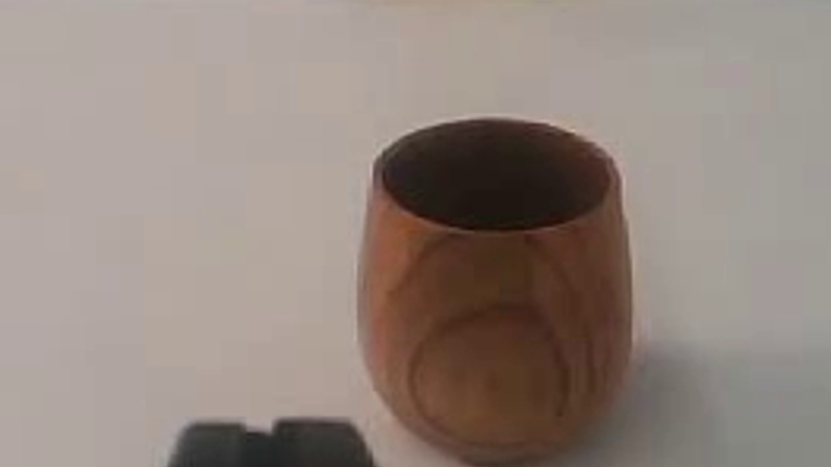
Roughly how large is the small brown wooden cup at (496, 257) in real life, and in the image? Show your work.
Physical size ≈ 9.7 cm
Endpoints: (496, 121), (496, 462)
Size in pixels = 462 − 121 = 341 px
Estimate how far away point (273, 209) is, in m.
0.57
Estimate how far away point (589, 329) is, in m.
0.41
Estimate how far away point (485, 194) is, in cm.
45.3
